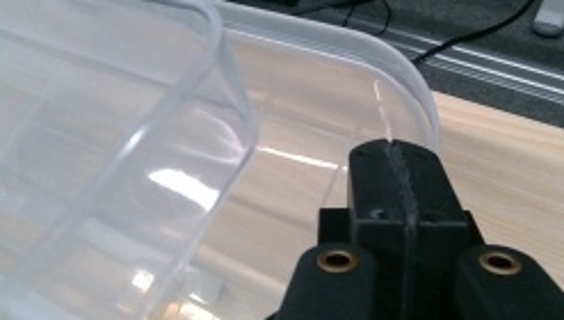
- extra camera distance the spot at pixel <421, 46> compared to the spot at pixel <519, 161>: 95.5 cm.
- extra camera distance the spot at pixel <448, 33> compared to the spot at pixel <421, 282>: 114.9 cm.
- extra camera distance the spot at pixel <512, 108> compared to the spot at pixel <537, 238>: 82.7 cm.
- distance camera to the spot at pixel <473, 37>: 119.9 cm.
